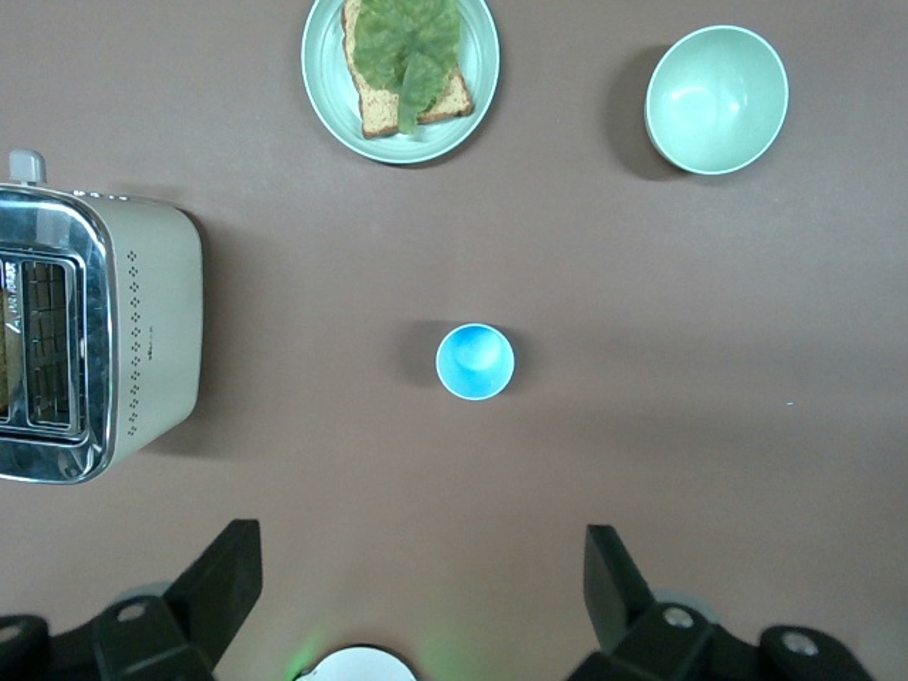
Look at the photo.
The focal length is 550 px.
The toaster at (100, 268): how far in front of the fingers, along the direction the hand points? Use millimeters. Use a full sentence. The remaining forward travel before the fingers are even with the toaster at (100, 268) is 286mm.
Q: lateral offset of the toaster at (100, 268) from the end effector's fingertips. Use millimeters. Use a full sentence. The side offset from the fingertips to the toaster at (100, 268) works out to 280mm left.
In the eye-in-hand camera, how far vertically is the toaster at (100, 268) from the gripper's approach line? Use millimeters. Use a full sentence. The TCP, moving up or down in the tool frame to center on the toaster at (100, 268), needs to go 100mm up.
